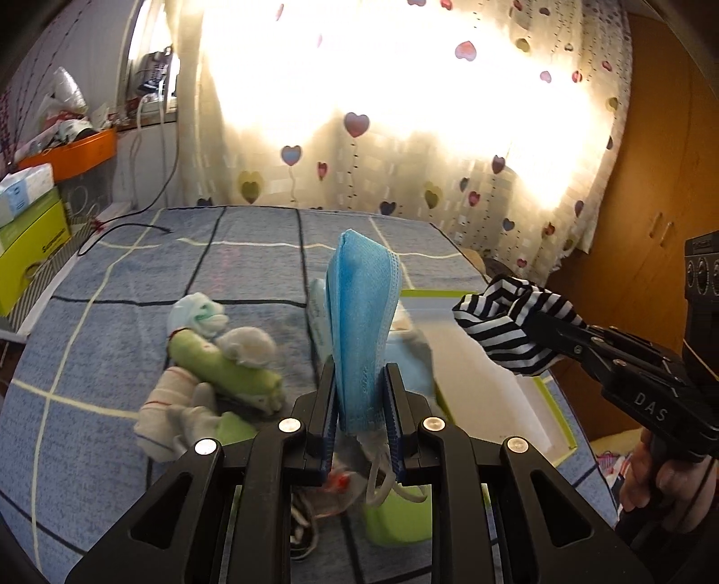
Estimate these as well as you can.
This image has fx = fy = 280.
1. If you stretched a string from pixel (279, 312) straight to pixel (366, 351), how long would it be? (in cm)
24.0 centimetres.
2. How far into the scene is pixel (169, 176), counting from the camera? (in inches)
20.8 inches.
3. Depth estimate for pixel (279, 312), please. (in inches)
12.7 inches.
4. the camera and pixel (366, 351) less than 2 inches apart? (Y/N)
N.
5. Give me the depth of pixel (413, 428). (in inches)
3.0 inches.
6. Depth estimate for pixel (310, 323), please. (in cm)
31.5 centimetres.
